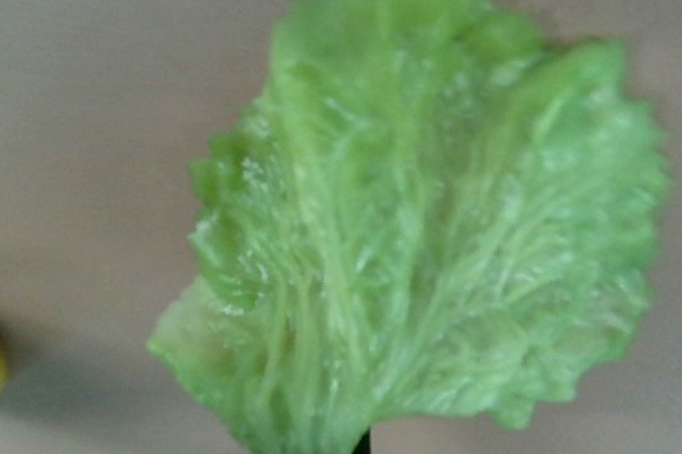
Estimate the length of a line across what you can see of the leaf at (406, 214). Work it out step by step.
Real size ≈ 11.3 cm
Endpoints: (189, 393), (616, 43)
Size in the image = sqrt((616 - 189)^2 + (393 - 43)^2) = 552 px
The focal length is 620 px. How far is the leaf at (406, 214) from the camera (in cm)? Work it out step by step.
Depth = focal length * real size / size in the image = 620 * 11.3 / 552 = 12.7 cm
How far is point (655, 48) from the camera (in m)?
0.114
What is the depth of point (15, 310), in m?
0.172
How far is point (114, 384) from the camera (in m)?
0.182
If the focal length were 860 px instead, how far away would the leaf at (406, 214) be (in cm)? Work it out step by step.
Depth = focal length * real size / size in the image = 860 * 11.3 / 552 = 17.6 cm
